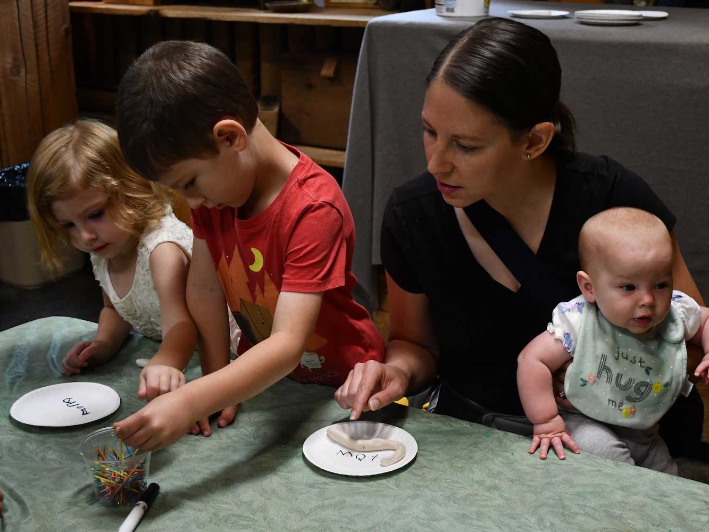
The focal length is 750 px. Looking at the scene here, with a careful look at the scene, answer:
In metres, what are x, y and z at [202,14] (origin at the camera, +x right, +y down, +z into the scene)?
(-0.66, -1.10, 3.30)

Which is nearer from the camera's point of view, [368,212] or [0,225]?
[368,212]

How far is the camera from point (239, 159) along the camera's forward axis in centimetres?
121

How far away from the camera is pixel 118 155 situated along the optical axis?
1658mm

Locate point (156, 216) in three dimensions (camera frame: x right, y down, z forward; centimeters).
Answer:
(-44, -11, 166)

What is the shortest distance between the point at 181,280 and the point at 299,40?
87.0 inches

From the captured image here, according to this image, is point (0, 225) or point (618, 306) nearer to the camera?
point (618, 306)

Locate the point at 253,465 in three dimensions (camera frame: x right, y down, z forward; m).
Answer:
(-0.15, 0.29, 1.09)

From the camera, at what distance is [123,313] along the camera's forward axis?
5.49 ft

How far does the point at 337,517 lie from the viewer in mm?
959

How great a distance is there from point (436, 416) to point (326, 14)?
2.27 meters

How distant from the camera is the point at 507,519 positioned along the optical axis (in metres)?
0.95

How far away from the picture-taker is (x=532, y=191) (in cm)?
133

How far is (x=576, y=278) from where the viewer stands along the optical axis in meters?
1.32

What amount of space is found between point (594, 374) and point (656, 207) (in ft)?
1.11

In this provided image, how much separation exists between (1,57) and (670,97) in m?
2.96

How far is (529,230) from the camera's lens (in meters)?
1.33

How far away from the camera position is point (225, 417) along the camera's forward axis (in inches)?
47.5

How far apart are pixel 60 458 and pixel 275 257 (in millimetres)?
460

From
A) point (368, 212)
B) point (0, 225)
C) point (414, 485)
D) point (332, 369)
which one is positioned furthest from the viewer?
point (0, 225)

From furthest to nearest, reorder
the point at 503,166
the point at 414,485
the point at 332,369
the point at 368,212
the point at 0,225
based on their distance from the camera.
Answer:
1. the point at 0,225
2. the point at 368,212
3. the point at 332,369
4. the point at 503,166
5. the point at 414,485

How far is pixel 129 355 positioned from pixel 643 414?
0.97 m
